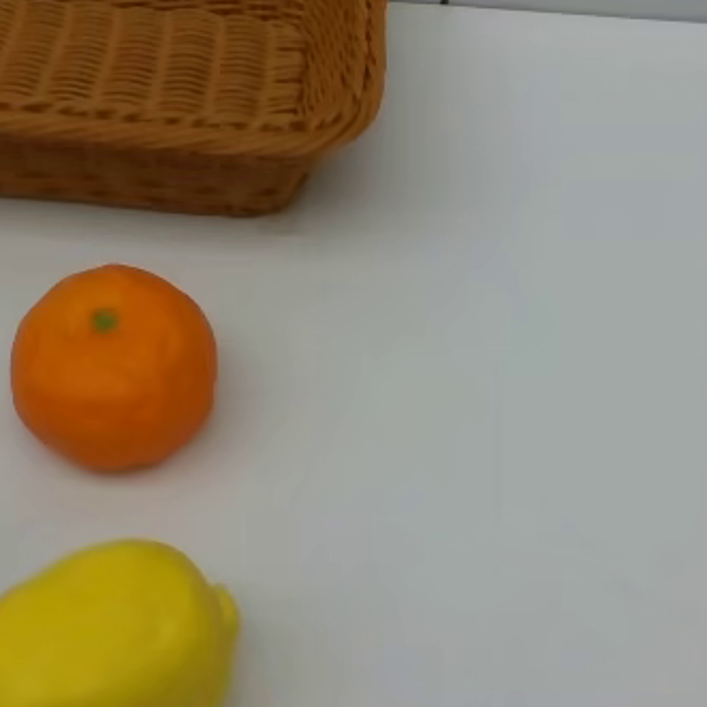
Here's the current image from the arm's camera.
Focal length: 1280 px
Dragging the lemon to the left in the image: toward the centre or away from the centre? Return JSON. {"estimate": "away from the centre"}
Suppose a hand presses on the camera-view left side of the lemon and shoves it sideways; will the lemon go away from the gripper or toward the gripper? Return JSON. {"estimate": "toward the gripper"}
